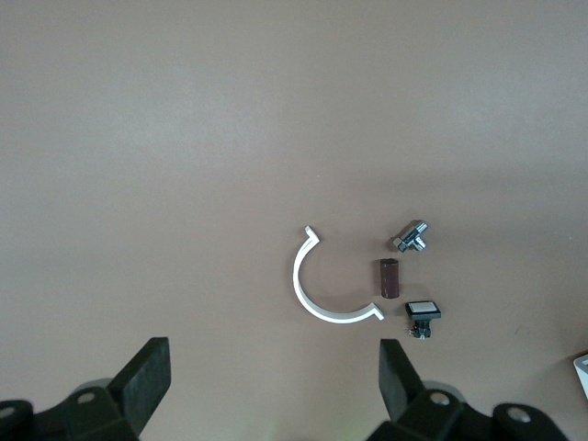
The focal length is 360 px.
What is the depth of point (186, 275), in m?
0.611
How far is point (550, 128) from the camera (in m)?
0.546
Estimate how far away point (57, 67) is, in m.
0.545
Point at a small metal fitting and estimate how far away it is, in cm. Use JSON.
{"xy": [409, 239], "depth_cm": 56.8}
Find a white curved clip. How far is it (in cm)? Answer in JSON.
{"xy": [335, 317], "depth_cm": 60.4}
